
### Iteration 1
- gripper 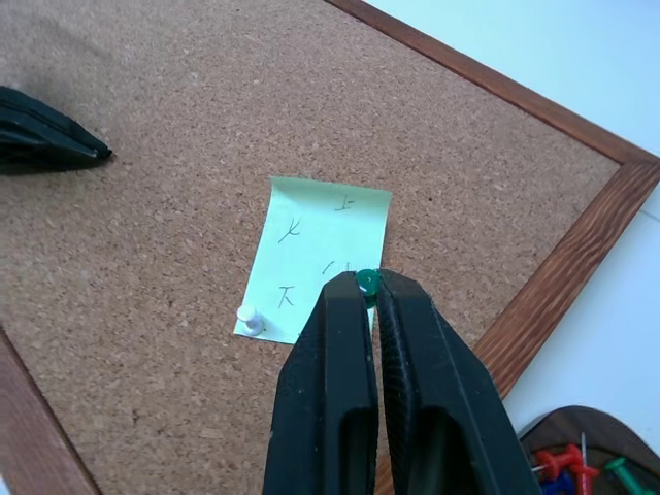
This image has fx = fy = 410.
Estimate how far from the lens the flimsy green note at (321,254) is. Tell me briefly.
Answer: Roughly 16.9 cm.
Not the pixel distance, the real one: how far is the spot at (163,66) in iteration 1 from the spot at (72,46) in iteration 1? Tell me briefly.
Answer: Just about 6.1 cm.

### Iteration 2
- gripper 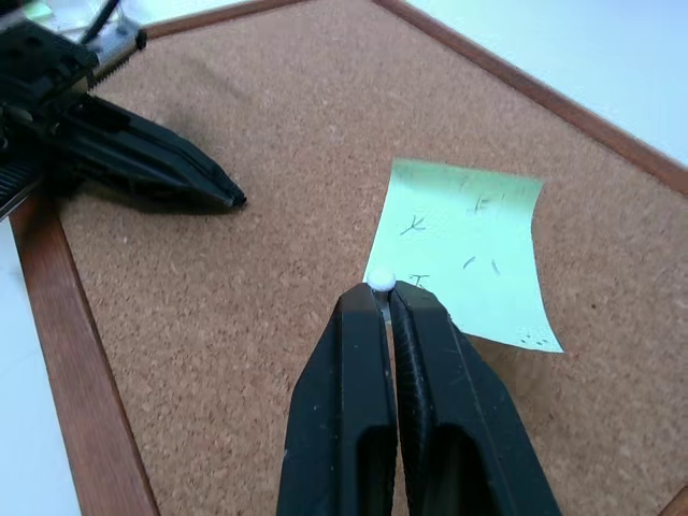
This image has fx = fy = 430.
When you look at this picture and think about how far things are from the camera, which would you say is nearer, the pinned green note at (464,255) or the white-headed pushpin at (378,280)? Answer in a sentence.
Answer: The white-headed pushpin is nearer the lens.
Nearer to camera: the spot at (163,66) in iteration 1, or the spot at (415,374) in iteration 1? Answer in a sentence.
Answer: Pretty sure it's the spot at (415,374) in iteration 1.
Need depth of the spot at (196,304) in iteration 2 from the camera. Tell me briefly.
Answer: 16.3 cm or so.
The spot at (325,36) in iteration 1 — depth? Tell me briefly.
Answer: 26.0 cm from the camera.
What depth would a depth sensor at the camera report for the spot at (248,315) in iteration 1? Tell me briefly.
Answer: Somewhere near 14.1 cm.
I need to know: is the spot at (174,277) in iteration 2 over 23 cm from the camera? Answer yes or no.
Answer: No
